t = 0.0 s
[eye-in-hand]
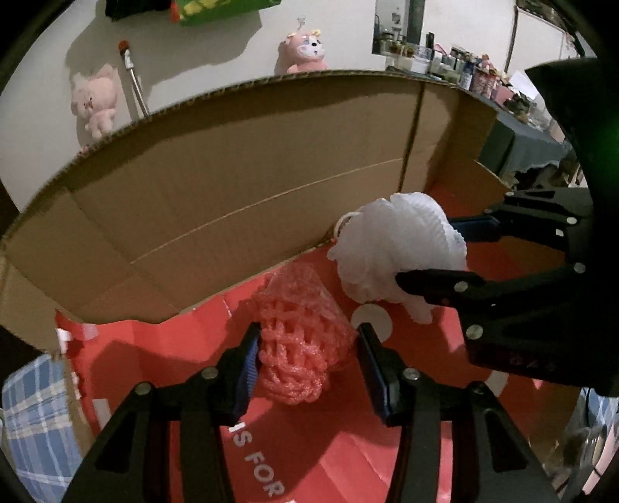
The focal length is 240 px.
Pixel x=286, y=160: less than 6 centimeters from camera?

Nope.

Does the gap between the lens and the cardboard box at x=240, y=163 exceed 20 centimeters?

Nope.

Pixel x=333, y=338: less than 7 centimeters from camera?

Nope.

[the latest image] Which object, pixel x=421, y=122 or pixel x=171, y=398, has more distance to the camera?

Looks like pixel x=421, y=122.

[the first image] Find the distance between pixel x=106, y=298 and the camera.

Close to 11.3 centimeters.

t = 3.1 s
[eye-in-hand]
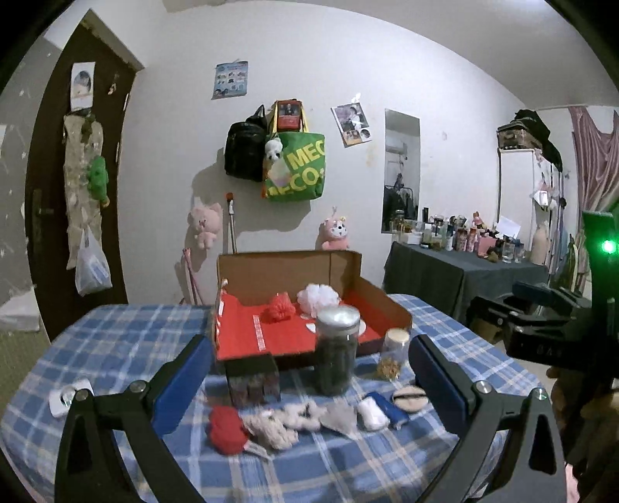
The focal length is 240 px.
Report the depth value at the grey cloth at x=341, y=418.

Estimated at 24.7 centimeters.

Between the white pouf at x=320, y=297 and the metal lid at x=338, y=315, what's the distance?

Roughly 23.8 centimeters.

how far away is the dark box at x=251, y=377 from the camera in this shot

26.2 centimeters.

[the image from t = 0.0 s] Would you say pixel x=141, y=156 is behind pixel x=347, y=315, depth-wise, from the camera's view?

Nope.

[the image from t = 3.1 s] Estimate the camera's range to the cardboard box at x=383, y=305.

Estimated at 50.5 centimeters.

